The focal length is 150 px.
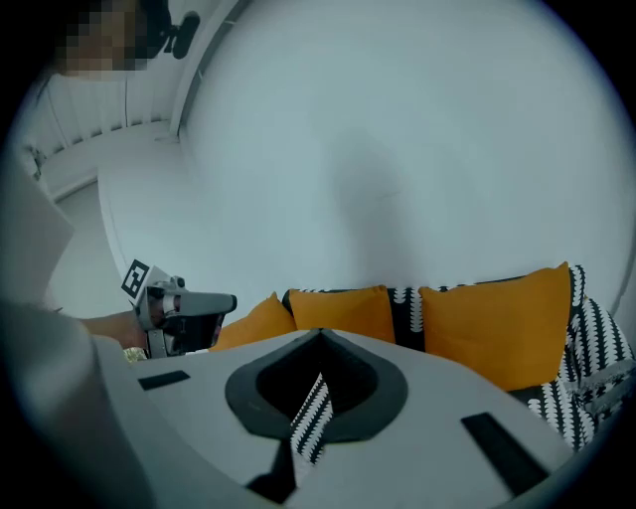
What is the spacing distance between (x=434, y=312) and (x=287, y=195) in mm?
774

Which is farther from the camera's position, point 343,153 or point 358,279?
point 358,279

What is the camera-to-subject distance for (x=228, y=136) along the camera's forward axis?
31.31 inches

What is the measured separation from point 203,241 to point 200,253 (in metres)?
0.116

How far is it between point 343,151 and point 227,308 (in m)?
0.592

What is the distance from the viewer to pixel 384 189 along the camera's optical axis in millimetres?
471

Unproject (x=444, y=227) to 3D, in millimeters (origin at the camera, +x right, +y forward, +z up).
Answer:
(408, 403, 90)

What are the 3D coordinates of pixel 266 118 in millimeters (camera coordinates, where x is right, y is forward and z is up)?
(-266, 592, 695)

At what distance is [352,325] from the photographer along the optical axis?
0.520 meters

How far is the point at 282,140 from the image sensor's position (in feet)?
1.983

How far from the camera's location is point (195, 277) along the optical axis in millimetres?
1164

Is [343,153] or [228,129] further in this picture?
[228,129]

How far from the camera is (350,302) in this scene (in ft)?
1.751

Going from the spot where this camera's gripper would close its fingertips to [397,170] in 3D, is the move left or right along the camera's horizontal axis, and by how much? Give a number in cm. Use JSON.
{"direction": "right", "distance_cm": 26.3}

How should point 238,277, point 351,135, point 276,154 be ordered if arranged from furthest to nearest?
point 238,277, point 276,154, point 351,135

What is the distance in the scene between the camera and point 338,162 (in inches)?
20.45

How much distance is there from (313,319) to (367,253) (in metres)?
0.370

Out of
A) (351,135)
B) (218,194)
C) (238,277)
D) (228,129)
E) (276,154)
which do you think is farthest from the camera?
(238,277)

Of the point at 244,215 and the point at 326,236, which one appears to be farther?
the point at 244,215

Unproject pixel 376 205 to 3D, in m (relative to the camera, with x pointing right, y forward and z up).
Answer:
(0.206, 0.510, 0.179)

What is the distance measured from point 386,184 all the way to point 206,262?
5.008ft

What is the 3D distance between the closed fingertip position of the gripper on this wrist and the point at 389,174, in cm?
52.2

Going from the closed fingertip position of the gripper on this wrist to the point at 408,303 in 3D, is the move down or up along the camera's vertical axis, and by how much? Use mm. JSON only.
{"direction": "down", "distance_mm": 134}

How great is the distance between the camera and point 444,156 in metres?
0.321

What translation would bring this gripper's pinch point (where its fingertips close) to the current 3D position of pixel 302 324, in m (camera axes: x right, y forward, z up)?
(-0.073, 0.587, -0.286)

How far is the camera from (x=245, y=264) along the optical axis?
4.268 feet

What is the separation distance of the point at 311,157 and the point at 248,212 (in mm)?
613
